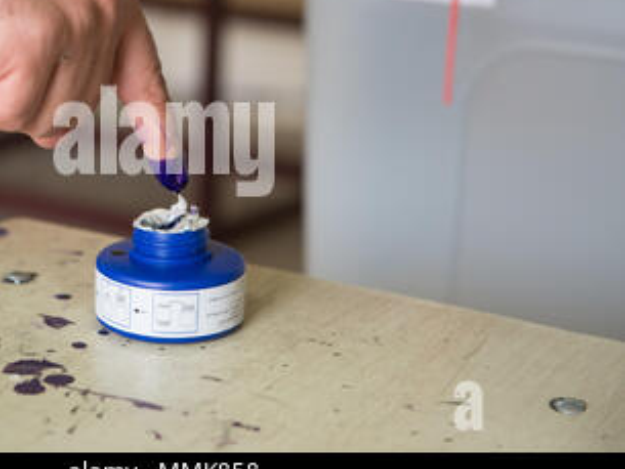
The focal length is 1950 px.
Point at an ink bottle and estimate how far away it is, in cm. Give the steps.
Location: (171, 281)
Endpoints: (95, 277), (242, 285)
Size in the image = √((242 - 95)² + (285 - 277)²) = 147 px
Real size ≈ 6.5 cm
Depth = focal length × real size / size in the image = 1950 × 6.5 / 147 = 86.2 cm
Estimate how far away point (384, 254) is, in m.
1.163
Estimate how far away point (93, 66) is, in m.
0.831
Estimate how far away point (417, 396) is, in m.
0.813
